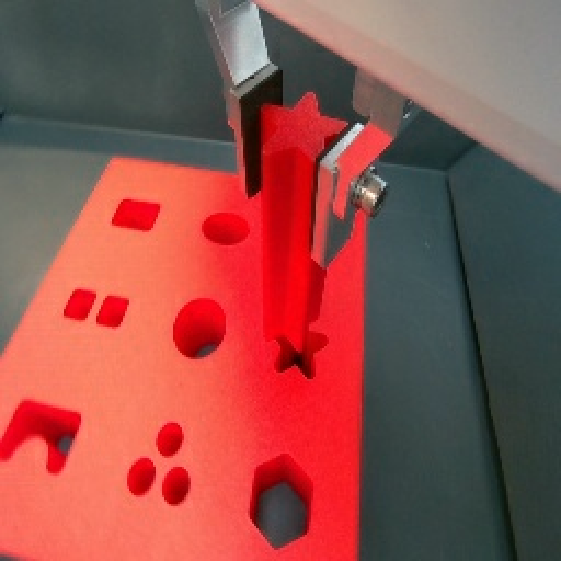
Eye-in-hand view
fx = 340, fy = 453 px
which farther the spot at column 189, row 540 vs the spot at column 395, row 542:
spot at column 395, row 542
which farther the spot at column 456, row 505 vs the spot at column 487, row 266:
spot at column 487, row 266
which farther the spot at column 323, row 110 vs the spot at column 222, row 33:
spot at column 323, row 110
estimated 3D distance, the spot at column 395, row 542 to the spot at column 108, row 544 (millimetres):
170
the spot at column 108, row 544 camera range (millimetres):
172
